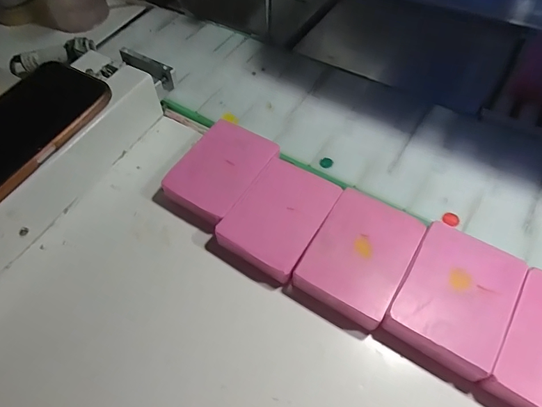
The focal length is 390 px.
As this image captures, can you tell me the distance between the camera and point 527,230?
27.4 cm

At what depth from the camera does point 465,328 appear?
0.229 m

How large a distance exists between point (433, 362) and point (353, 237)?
0.278 feet

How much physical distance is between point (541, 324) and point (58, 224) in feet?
1.069

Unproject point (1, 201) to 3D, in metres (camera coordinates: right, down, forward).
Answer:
(-0.177, -0.001, 0.244)

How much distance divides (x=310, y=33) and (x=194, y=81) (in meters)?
0.143

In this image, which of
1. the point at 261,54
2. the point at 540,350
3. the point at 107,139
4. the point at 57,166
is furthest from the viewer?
the point at 261,54

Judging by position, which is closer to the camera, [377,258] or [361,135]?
[377,258]

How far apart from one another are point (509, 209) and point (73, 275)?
315 millimetres

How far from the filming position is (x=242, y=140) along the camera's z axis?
0.994 feet

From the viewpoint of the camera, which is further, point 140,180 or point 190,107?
point 190,107

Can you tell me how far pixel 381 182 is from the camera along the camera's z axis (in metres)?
0.297

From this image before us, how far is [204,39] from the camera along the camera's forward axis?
396 millimetres

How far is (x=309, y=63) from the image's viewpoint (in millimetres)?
382

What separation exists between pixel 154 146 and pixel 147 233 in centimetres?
8.3

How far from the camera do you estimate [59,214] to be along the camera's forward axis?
29.1 centimetres

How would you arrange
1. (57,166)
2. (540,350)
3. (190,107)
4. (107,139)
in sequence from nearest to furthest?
(540,350) → (57,166) → (107,139) → (190,107)

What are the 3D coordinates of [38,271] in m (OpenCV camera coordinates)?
(-0.170, 0.050, 0.275)

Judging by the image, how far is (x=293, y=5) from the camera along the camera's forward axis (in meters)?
0.437

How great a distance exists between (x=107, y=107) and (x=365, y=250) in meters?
0.215

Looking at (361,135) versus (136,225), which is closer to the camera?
(136,225)

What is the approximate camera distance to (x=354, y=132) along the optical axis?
0.325 metres

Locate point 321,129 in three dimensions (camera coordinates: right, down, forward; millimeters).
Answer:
(41, -61, 326)
